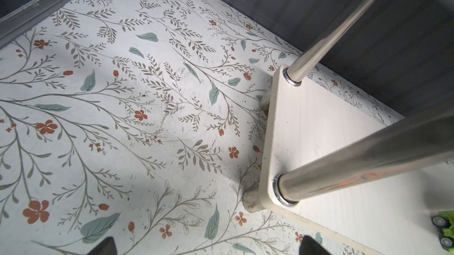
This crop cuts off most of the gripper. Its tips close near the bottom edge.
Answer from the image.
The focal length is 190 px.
From the look of it, the chrome leg at 371,159 is 10.4 cm from the camera.
To line the gripper up with the chrome leg at 371,159, it needs to move 9.3 cm to the right.
